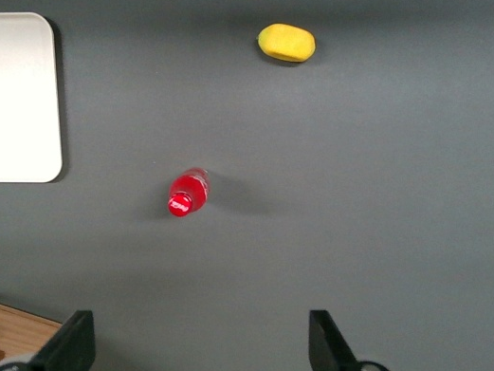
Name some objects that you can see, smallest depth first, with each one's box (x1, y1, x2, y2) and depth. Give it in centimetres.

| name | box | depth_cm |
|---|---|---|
| red bottle | [168, 168, 210, 217] | 45.2 |
| yellow lemon | [258, 24, 316, 63] | 53.1 |

